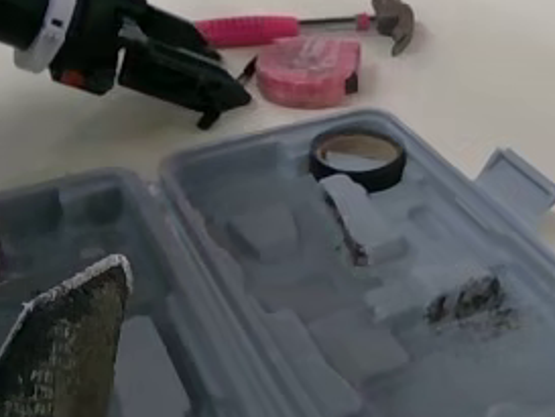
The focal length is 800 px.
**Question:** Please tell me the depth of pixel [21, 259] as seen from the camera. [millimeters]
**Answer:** 322 millimeters

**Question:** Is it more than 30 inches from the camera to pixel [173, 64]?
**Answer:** no

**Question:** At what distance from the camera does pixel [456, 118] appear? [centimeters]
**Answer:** 43.5 centimeters

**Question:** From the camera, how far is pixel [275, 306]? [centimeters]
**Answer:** 29.3 centimeters

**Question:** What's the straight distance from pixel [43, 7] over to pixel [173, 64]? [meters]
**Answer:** 0.067 meters

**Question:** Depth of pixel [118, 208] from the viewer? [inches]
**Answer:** 13.5 inches

